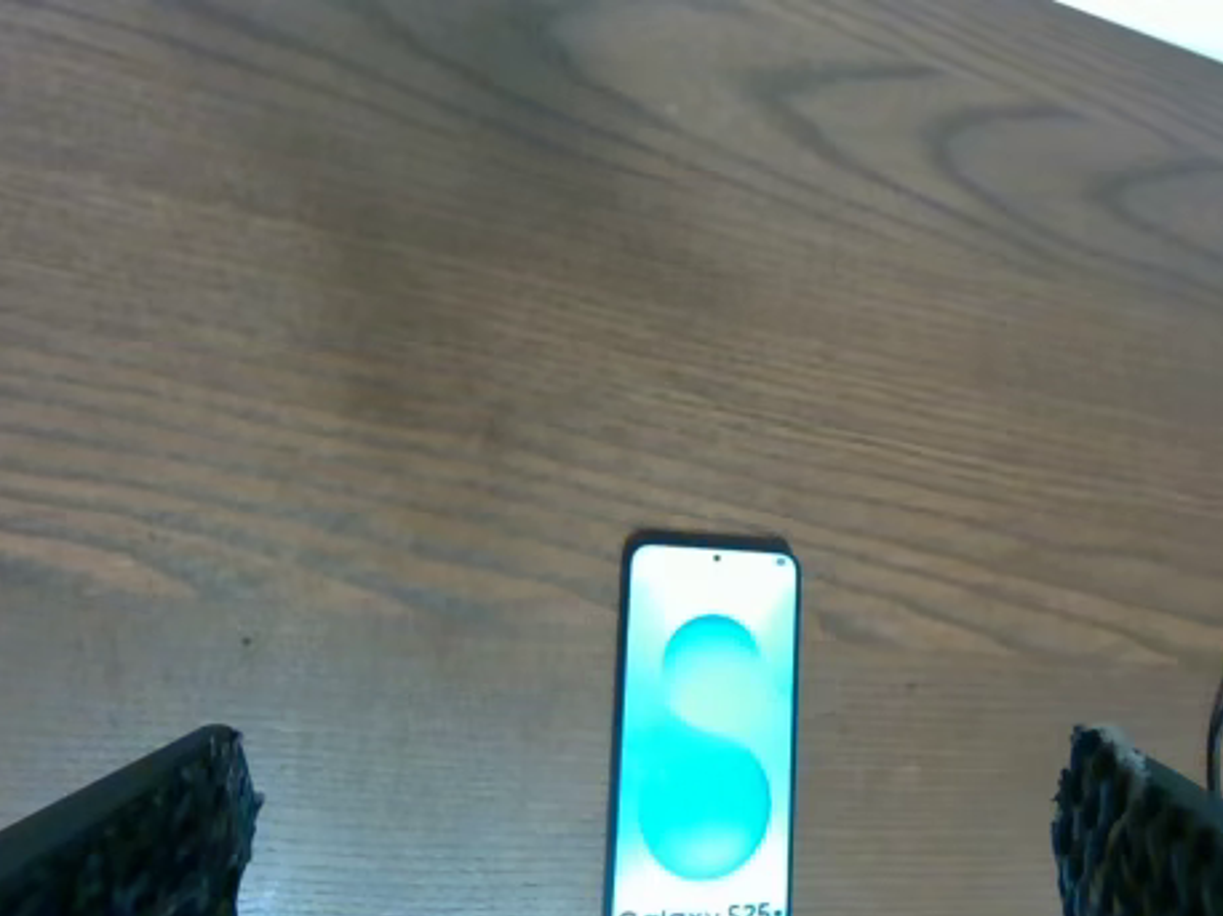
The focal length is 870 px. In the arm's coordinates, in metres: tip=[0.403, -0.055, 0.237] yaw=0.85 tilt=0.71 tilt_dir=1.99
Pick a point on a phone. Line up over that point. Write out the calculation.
Phone: pixel (708, 612)
Where the gripper would land: (444, 681)
Error right in the image: about 0.101 m
Error up in the image: about 0.026 m
Image right, in the arm's axes = (cos(yaw), sin(yaw)) = (cos(0.85), sin(0.85)) = (0.660, 0.751)
Image up, in the arm's axes = (-sin(yaw), cos(yaw)) = (-0.751, 0.660)
Move = error right * image right + error up * image up = 0.101 * (0.660, 0.751) + 0.026 * (-0.751, 0.660) = (0.047, 0.093) m
Target = tip + move = (0.403, -0.055) + (0.047, 0.093) = (0.450, 0.038) m
Length of the move = sqrt(0.047^2 + 0.093^2) = 0.104 m
Lined up to begin with (within 0.02 m)? 0.104 >= 0.02, so no
